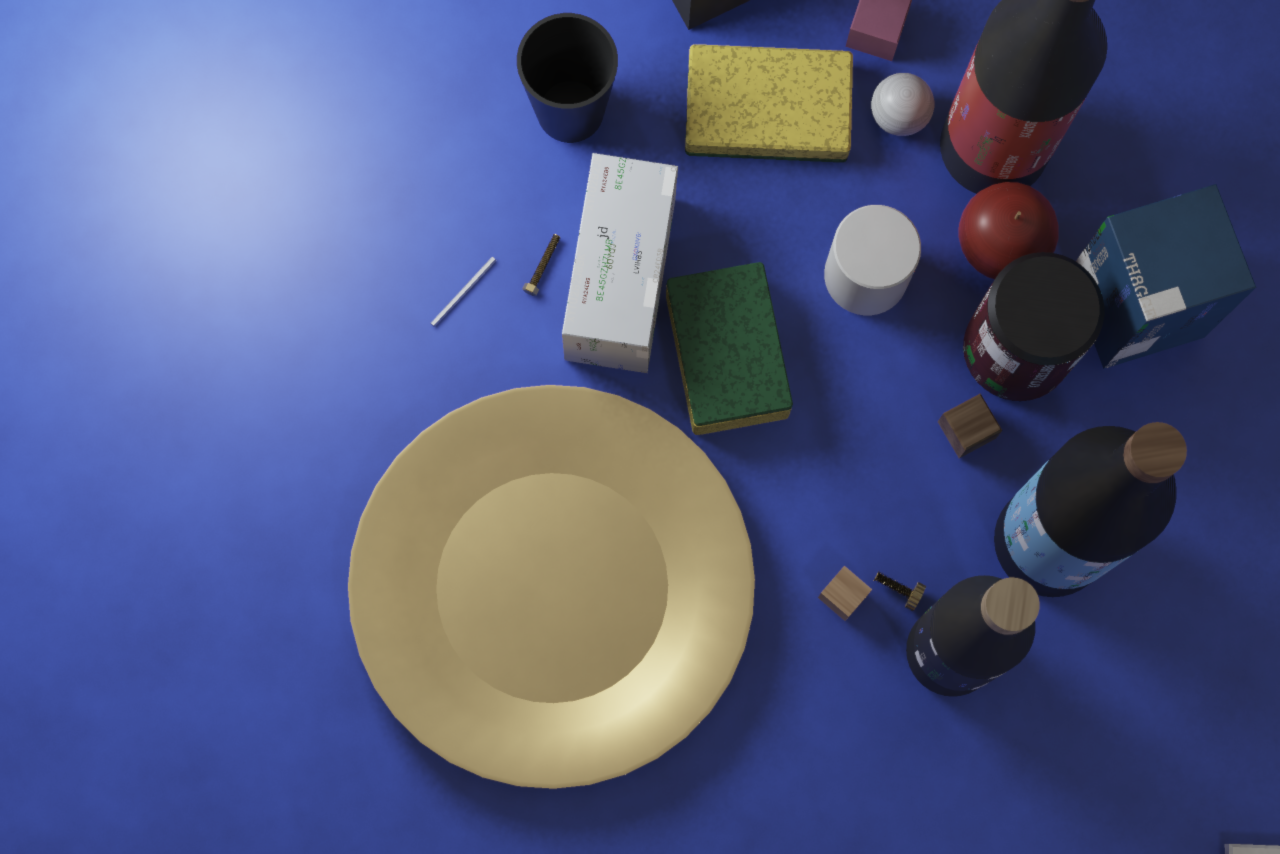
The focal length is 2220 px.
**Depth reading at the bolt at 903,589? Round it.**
1.5 metres

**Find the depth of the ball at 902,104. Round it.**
1.5 metres

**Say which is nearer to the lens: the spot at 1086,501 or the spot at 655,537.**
the spot at 1086,501

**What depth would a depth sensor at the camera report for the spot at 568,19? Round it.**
1.5 metres

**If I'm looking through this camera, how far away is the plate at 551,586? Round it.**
1.5 metres

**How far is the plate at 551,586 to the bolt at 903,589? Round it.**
0.2 metres

